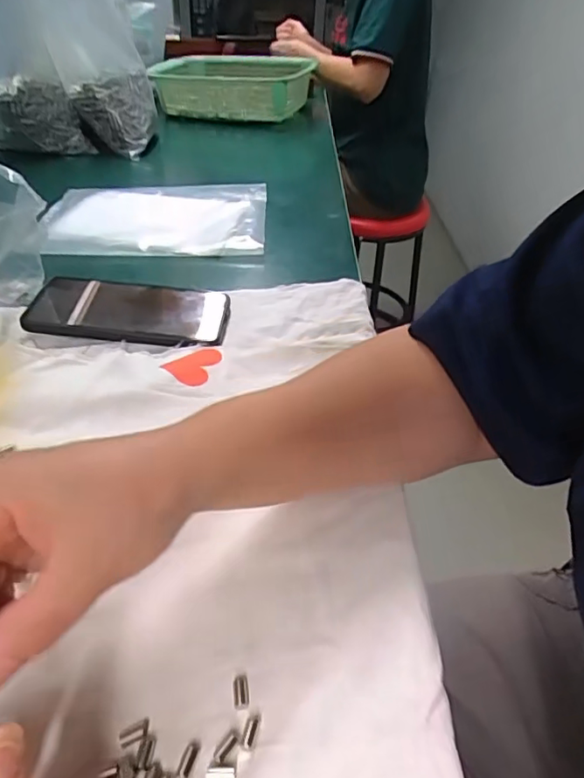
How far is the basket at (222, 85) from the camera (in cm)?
104.0
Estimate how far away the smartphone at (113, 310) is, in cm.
46.9
